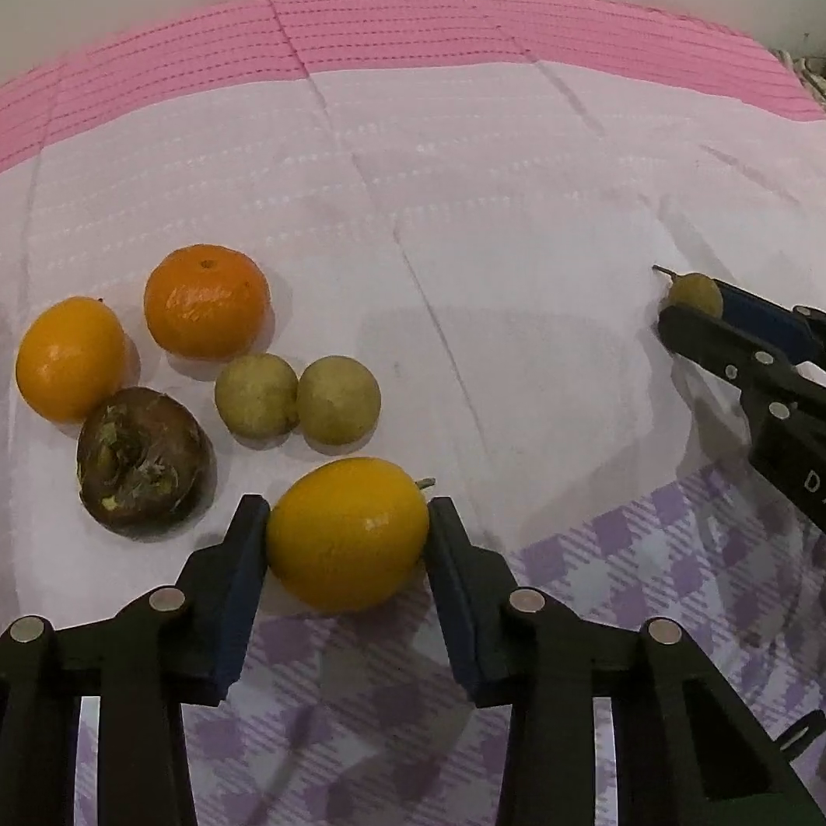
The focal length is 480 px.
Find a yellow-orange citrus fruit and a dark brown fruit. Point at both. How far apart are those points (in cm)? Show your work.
Yellow-orange citrus fruit: pixel (347, 551), depth ≈ 9.7 cm
Dark brown fruit: pixel (145, 465), depth ≈ 11.6 cm
Gap in the image plane ≈ 5.4 cm
Depth gap = 11.6 - 9.7 = 1.9 cm
Distance = √(gap in the image plane² + depth gap²) = √(5.4² + 1.9²) = 5.7 cm
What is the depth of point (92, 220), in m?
0.181
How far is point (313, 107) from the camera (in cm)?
20.9
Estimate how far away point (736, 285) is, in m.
0.166
